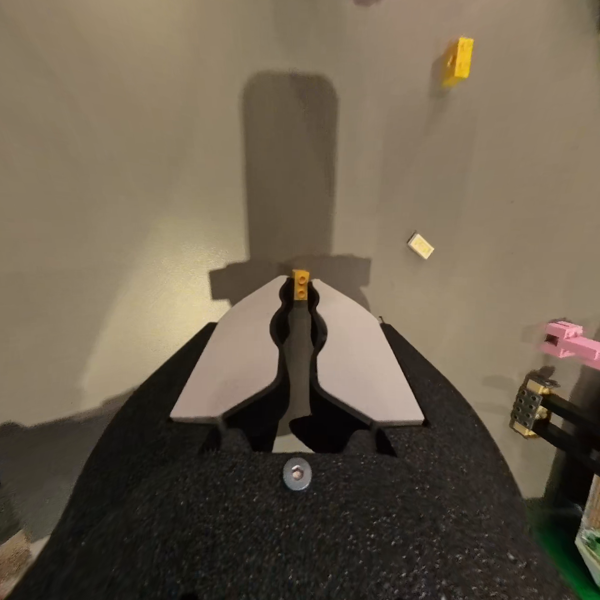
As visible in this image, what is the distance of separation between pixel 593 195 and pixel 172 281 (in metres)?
0.29

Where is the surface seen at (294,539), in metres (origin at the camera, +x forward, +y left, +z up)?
(0.041, 0.001, -0.039)

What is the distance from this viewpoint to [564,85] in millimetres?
154

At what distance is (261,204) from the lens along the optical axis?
136mm

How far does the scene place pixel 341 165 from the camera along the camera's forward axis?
139mm

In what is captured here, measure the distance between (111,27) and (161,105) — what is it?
0.101 feet

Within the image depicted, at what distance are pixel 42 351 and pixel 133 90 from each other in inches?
5.34

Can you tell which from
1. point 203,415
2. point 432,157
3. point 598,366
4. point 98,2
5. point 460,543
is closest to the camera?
point 460,543

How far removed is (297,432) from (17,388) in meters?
0.16

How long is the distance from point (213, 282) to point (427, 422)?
0.12m

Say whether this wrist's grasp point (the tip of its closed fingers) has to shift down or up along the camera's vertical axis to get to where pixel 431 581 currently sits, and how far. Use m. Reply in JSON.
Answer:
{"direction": "down", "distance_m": 0.052}

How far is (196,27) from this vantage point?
0.11 meters

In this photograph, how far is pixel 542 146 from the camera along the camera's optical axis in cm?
16.2

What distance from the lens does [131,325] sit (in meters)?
0.14

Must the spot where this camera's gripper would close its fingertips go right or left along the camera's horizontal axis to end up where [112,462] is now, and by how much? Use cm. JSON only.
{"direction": "left", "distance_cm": 4.1}

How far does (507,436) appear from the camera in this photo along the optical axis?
0.23 m

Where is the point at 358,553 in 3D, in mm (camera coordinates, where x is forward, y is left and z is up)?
(40, -9, -40)

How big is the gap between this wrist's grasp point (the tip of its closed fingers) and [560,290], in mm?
211

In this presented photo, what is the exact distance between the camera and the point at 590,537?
0.22 meters

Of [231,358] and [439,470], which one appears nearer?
[439,470]

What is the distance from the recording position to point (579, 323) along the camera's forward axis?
0.21 metres

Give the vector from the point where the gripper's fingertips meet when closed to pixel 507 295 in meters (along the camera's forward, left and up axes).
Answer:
(0.044, -0.155, -0.006)

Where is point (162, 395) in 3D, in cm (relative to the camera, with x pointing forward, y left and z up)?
(6.8, 3.7, -2.6)

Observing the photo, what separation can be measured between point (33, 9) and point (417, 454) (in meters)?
0.20

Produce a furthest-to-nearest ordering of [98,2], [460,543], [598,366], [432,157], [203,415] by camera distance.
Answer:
[598,366], [432,157], [98,2], [203,415], [460,543]

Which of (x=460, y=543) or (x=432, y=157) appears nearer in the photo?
(x=460, y=543)

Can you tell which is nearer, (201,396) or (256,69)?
(201,396)
